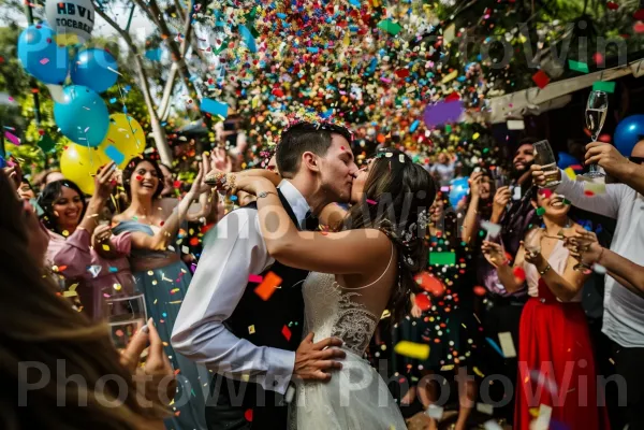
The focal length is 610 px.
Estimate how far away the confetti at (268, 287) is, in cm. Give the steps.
Opposite edges: (277, 274), (258, 296)
Real size: about 9.7 cm
Apparent size = sqrt((277 - 258)^2 + (296 - 274)^2) = 29 px
Depth = focal length * real size / apparent size = 610 * 9.7 / 29 = 204.0 cm
